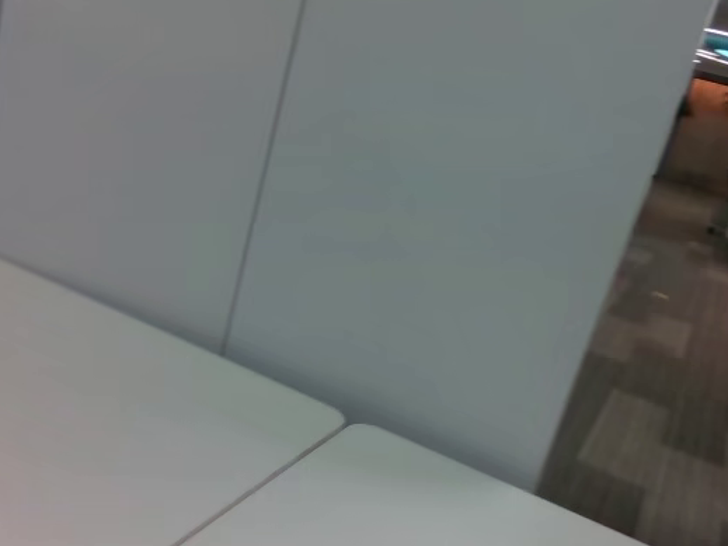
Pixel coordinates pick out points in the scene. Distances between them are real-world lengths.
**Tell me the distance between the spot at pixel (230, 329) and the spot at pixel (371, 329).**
Straight-line distance, the spot at pixel (230, 329) to the spot at pixel (371, 329): 17.9 cm.

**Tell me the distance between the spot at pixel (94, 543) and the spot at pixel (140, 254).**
Straight-line distance, the spot at pixel (94, 543) to the spot at pixel (140, 254): 48.5 cm.

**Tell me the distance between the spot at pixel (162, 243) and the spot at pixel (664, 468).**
Straight-line distance, the spot at pixel (162, 243) to the spot at pixel (664, 468): 212.9 cm.

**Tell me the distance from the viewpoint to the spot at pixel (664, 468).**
The spot at pixel (664, 468) sits 267.9 cm from the camera.

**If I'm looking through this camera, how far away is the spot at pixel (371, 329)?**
The distance from the camera to the spot at pixel (371, 329) is 93.2 cm.

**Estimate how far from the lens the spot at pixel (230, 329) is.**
The spot at pixel (230, 329) lies at roughly 100.1 cm from the camera.

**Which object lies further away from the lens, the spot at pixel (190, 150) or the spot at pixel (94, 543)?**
Seen from the camera, of the spot at pixel (190, 150) and the spot at pixel (94, 543) the further one is the spot at pixel (190, 150).

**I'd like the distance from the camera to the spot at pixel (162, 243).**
The spot at pixel (162, 243) appears at a camera distance of 101.6 cm.

